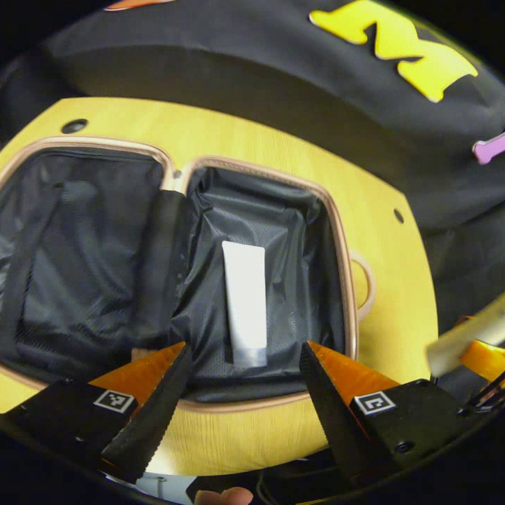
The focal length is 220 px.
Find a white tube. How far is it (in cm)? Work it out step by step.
Position in the image: (243, 257)
Edges: (227, 304), (265, 303)
Size in the image = √((265 - 227)² + (304 - 303)²) = 38 px
Real size ≈ 4.5 cm
Depth = focal length × real size / size in the image = 220 × 4.5 / 38 = 26.1 cm
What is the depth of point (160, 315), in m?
0.17
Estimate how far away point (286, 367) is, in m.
0.24
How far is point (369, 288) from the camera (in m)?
0.37
